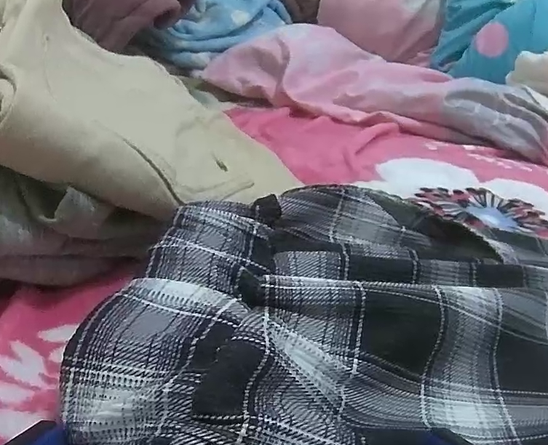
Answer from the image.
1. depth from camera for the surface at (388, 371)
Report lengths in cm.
The surface at (388, 371) sits about 17.0 centimeters away.
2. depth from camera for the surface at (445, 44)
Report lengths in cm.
The surface at (445, 44) sits about 80.0 centimeters away.
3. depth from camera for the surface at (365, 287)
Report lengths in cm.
The surface at (365, 287) sits about 18.4 centimeters away.
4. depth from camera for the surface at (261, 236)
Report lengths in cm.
The surface at (261, 236) sits about 22.0 centimeters away.
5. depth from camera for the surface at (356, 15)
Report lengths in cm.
The surface at (356, 15) sits about 86.8 centimeters away.
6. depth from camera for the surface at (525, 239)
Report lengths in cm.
The surface at (525, 239) sits about 27.9 centimeters away.
